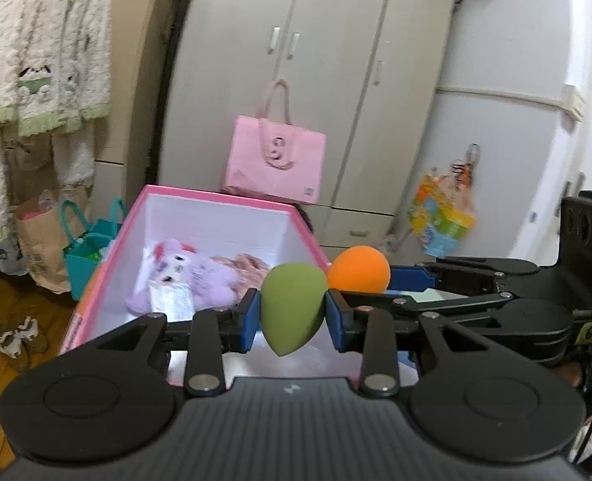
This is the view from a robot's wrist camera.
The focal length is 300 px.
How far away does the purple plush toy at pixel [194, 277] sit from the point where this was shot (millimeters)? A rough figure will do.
295 mm or so.
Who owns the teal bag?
I can't tell who owns it from the photo.
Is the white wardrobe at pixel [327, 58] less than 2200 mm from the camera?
Yes.
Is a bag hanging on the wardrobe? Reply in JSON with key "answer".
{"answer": "yes"}
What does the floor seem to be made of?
Wood or wood-look planks
